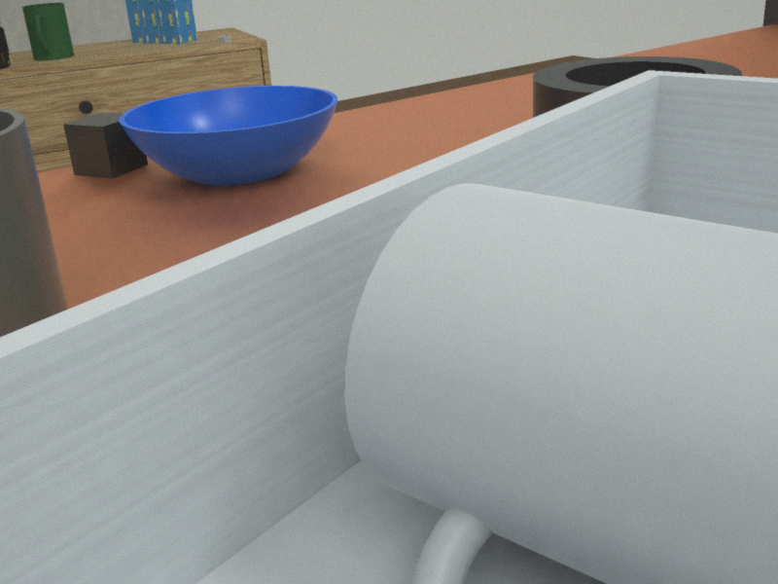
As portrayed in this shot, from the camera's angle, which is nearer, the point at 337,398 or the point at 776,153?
the point at 337,398

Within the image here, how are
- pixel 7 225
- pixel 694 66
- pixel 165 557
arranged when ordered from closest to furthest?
pixel 165 557 < pixel 7 225 < pixel 694 66

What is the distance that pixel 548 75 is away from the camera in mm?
497

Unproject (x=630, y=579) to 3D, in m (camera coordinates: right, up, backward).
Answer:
(0.042, -0.050, -0.150)

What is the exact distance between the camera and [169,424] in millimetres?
183

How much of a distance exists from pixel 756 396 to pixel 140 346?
0.113 metres

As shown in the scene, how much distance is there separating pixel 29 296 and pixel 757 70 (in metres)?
0.633

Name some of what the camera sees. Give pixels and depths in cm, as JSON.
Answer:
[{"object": "block", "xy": [102, 147], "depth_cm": 52.6}]

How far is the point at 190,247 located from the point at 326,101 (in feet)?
0.542

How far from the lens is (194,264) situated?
7.27 inches

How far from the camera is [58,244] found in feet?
1.403

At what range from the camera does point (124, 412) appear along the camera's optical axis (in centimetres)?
17.3

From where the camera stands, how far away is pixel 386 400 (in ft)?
0.555

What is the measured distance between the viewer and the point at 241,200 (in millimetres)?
475

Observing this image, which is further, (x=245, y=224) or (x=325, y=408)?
(x=245, y=224)

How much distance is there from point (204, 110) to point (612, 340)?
0.468m

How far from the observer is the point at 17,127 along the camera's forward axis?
0.270 m

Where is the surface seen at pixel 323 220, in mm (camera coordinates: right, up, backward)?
(-16, 17, -206)
